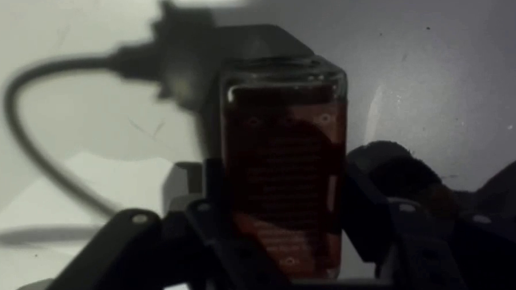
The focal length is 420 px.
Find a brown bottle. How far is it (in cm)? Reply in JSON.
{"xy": [282, 93], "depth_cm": 13.4}
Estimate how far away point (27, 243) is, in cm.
21.0
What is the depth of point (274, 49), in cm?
17.4
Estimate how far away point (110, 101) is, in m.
0.185
